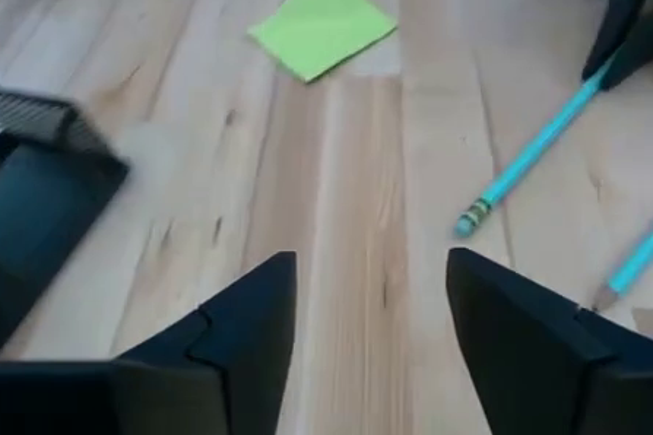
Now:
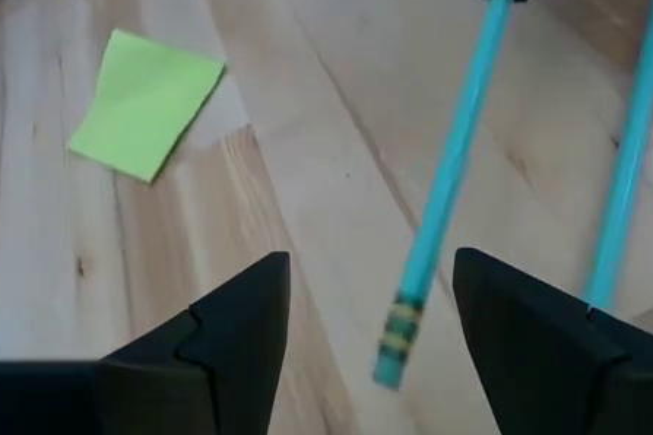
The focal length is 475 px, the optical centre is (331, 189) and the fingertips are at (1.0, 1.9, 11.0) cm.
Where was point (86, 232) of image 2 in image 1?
[244, 95]
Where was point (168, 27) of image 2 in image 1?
out of view
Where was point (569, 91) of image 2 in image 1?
out of view
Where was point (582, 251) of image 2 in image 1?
[618, 254]
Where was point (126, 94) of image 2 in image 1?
[308, 14]
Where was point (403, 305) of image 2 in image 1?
[481, 203]
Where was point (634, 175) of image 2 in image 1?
out of view
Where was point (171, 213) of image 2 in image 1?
[316, 111]
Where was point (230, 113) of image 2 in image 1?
[388, 60]
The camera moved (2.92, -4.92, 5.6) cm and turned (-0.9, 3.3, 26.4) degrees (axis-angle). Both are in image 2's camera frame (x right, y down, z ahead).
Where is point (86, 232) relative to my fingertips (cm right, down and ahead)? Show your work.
Match in image 1: (244, 95)
Lens distortion: small
With the camera's turn undone = (244, 95) rotated by (0.9, -3.3, -26.4) degrees = (181, 142)
Parallax in x = 181 - 86 = 95 px
Pixels from centre = 181 - 331 = -150 px
Depth = (focal length * move right - pixels from centre * move ahead) / parallax = (475 * 2.92 - (-150) * 5.6) / 95 = (1387 - (-840)) / 95 = 2227 / 95 = 23.4 cm
Right of the camera = (x - centre x) * depth / focal length = (86 - 331) * 23.4 / 475 = -12.1 cm
Down from the camera = (y - centre y) * depth / focal length = (232 - 189) * 23.4 / 475 = 2.1 cm
From the fingertips = (right, down, depth) - fingertips = (-12.1, 2.1, 23.4) - (1.0, 1.9, 11.0) = (-13.1, 0.2, 12.4) cm
Is that point where the fingertips would close? no
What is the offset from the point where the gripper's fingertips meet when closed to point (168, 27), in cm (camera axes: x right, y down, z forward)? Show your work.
Match in image 1: out of view, so can't triangulate
Depth by eye: about 29.2 cm
Right of the camera: about -10.1 cm
Down from the camera: about -10.1 cm
From the fingertips = (right, down, depth) - fingertips = (-10.1, -10.1, 29.2) - (1.0, 1.9, 11.0) = (-11.1, -12.0, 18.2) cm
Is that point where the fingertips would close? no
